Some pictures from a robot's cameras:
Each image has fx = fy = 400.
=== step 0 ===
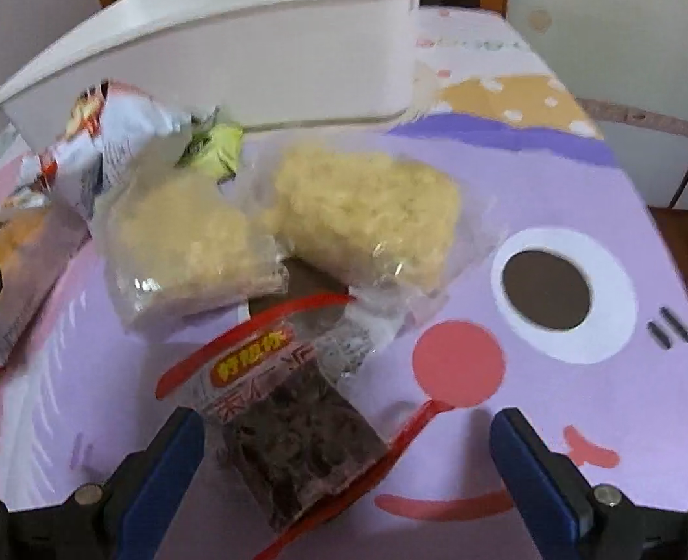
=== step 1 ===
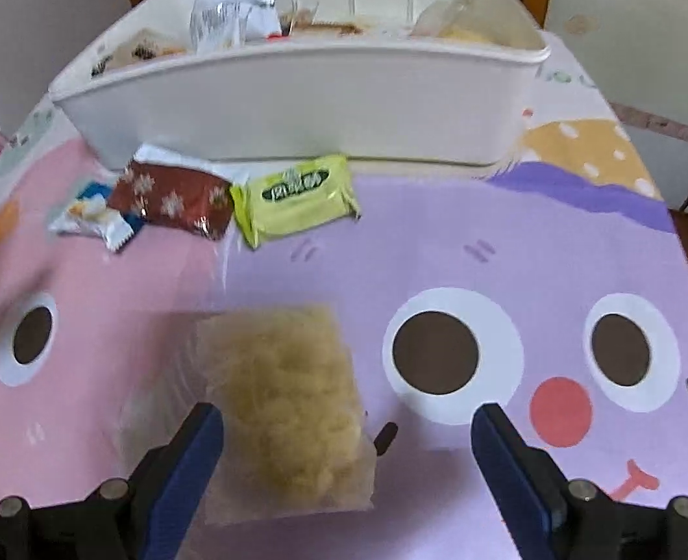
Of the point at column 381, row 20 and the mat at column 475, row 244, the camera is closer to the mat at column 475, row 244.
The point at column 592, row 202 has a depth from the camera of 217 mm.
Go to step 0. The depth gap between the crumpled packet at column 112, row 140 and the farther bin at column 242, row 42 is 34 mm.
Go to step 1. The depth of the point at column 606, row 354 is 167 mm.
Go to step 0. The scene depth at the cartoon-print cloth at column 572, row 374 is 125 mm.
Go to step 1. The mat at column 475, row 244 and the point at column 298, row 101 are 124 mm apart.
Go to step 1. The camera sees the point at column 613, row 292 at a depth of 184 mm.
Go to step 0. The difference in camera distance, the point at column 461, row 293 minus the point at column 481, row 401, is 26 mm.
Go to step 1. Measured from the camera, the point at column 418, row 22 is 349 mm away.
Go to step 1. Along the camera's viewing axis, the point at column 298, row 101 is 203 mm out.
